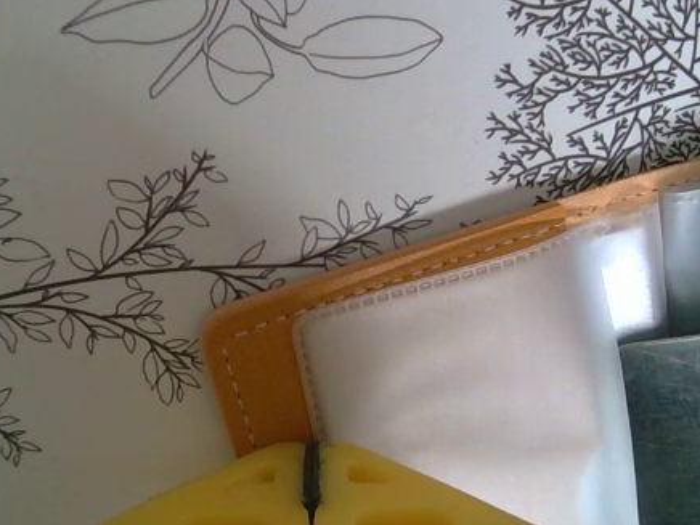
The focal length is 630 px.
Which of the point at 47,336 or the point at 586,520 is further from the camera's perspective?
the point at 586,520

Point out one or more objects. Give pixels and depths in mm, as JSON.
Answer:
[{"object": "card holder", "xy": [254, 382], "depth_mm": 89}]

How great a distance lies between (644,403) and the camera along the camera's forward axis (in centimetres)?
10.9

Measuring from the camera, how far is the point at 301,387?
0.297 ft

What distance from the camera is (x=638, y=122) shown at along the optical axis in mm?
104

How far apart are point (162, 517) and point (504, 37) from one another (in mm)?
79

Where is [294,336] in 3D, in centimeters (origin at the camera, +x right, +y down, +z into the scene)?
(-0.8, 1.0, 8.8)

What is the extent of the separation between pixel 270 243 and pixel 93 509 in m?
0.046

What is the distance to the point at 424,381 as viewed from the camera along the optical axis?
95 millimetres

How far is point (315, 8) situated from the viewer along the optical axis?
0.082 meters

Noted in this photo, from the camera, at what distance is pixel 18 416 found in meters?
0.081

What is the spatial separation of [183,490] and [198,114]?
0.047 metres

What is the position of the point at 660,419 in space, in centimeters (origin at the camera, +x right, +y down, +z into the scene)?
(5.2, 2.6, 10.9)

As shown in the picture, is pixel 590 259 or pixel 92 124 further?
pixel 590 259

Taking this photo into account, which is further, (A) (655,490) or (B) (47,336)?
(A) (655,490)

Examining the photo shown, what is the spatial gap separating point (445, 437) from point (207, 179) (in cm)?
5.3

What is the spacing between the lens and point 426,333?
0.094 m

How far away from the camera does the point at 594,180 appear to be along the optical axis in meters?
0.104
